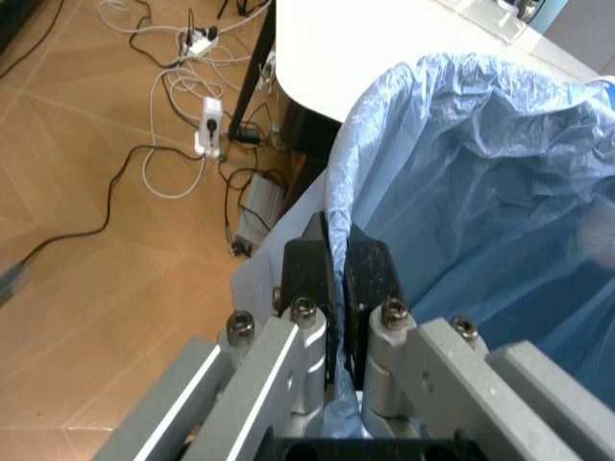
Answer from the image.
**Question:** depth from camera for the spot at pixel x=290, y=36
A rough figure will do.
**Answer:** 0.30 m

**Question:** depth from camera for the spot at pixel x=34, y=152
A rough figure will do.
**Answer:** 0.97 m

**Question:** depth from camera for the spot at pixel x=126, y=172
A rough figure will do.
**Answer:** 1.07 m

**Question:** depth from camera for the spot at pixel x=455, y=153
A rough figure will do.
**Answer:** 0.19 m

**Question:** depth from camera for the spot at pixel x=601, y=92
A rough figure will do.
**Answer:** 0.17 m

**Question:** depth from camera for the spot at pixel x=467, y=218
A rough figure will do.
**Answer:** 0.21 m

